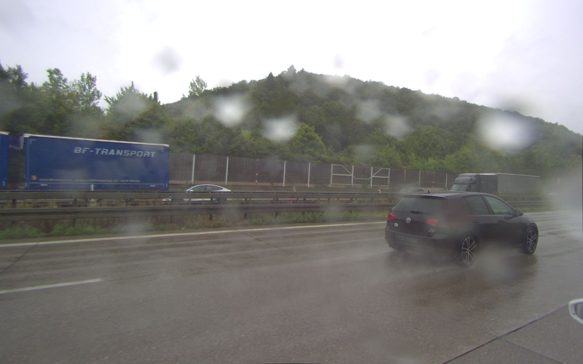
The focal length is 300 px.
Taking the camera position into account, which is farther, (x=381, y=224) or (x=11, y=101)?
(x=11, y=101)

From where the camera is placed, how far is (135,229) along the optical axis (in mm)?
8805

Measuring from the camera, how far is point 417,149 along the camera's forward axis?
65.3m

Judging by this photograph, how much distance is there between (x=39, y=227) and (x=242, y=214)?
5.94 m

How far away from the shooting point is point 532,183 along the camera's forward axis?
24.5 metres

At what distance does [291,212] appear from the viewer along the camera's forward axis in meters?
13.0

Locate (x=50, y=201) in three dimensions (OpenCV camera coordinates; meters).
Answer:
(-7.41, 0.51, 9.09)

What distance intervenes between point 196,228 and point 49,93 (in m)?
30.9

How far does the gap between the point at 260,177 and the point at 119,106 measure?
17651mm

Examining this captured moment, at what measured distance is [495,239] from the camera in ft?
20.9

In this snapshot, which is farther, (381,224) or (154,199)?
(154,199)

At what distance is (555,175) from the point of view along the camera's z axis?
31.6 m

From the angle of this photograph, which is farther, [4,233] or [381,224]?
[4,233]

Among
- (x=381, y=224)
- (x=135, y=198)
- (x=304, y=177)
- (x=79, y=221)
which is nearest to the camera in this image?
(x=381, y=224)

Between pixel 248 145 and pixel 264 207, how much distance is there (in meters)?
27.4

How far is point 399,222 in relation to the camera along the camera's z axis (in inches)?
193

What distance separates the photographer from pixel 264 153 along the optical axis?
130 feet

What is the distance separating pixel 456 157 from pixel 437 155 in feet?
24.4

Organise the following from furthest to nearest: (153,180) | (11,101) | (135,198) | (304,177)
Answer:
(304,177), (11,101), (153,180), (135,198)

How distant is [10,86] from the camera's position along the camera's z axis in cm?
2834

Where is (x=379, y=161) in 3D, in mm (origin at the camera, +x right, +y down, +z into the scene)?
(15108, -3836, 52692)

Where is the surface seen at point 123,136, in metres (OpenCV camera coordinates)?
(-19.11, -5.11, 33.51)

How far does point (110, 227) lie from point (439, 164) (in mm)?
58818
